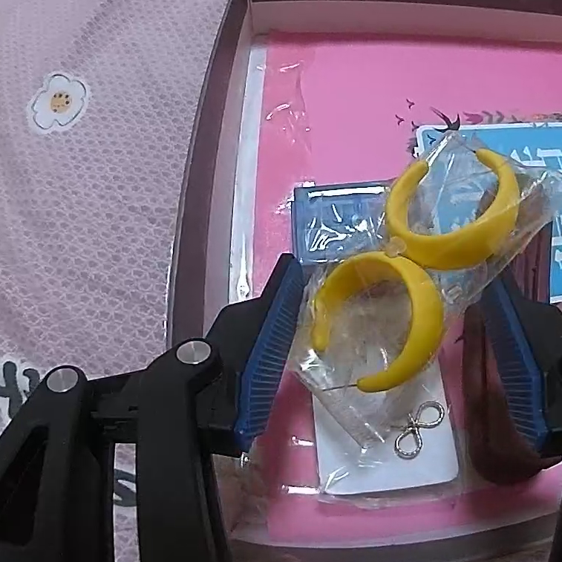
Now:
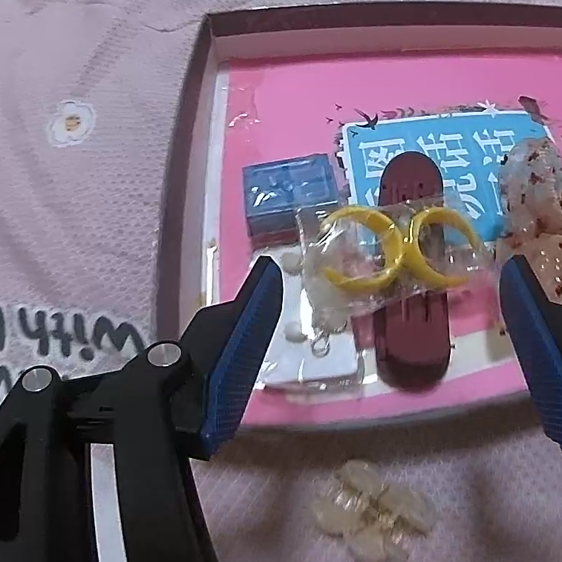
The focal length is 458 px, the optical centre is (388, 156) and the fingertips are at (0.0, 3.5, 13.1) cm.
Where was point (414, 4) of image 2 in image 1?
out of view
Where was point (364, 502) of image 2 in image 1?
out of view
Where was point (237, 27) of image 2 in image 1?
out of view
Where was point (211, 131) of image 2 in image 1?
[242, 124]
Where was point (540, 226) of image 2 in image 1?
out of view
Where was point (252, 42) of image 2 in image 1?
[299, 11]
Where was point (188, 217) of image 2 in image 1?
[212, 241]
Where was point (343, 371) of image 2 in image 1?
[435, 477]
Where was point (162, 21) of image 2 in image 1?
out of view
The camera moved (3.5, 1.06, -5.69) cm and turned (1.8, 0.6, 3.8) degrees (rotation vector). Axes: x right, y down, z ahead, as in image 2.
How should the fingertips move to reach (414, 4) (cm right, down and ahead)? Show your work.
Same point in image 1: out of view, so can't triangulate
Estimated depth ≈ 28.0 cm
Right of the camera ≈ 1.7 cm
Down from the camera ≈ -9.7 cm
From the fingertips = (right, down, depth) - fingertips = (1.7, -9.7, 28.0) - (0.0, 3.5, 13.1) = (1.7, -13.2, 14.9) cm
Between the fingers? no
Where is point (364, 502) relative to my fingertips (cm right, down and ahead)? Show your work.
Same point in image 1: out of view, so can't triangulate
Estimated depth ≈ 12.7 cm
Right of the camera ≈ -0.8 cm
Down from the camera ≈ 12.1 cm
From the fingertips = (right, down, depth) - fingertips = (-0.8, 12.1, 12.7) - (0.0, 3.5, 13.1) = (-0.8, 8.6, -0.4) cm
Between the fingers? no
